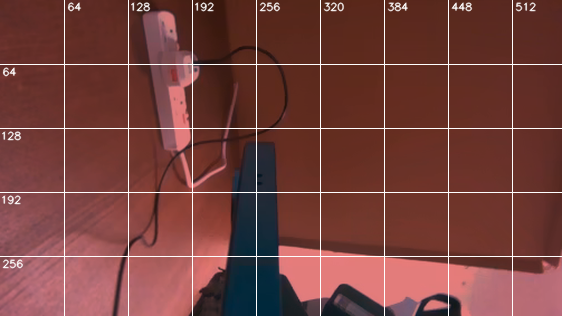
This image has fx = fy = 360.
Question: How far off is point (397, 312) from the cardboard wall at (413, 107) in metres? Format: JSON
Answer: {"answer_m": 0.698}

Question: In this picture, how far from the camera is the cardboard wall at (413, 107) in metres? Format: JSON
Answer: {"answer_m": 0.869}

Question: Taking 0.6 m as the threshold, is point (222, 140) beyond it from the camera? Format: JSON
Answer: {"answer": true}

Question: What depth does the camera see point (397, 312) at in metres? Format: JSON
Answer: {"answer_m": 0.249}

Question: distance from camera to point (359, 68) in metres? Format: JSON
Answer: {"answer_m": 0.862}

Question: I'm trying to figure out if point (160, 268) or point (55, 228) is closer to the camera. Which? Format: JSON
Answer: {"answer": "point (55, 228)"}

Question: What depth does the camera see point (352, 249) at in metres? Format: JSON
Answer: {"answer_m": 1.020}

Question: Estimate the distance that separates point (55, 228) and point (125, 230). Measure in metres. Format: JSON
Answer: {"answer_m": 0.123}

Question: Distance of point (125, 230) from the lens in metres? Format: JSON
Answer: {"answer_m": 0.462}

